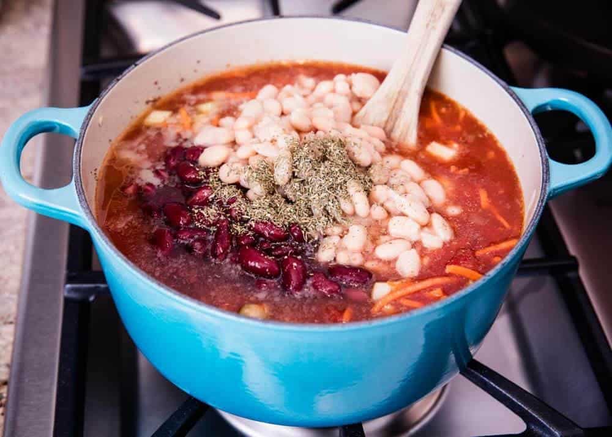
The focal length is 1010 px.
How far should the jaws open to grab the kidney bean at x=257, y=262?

0.012m

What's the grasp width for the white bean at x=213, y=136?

0.011m

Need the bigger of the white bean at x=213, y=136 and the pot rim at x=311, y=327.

the pot rim

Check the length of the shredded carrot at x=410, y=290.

0.044m

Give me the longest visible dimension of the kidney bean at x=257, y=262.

0.023m

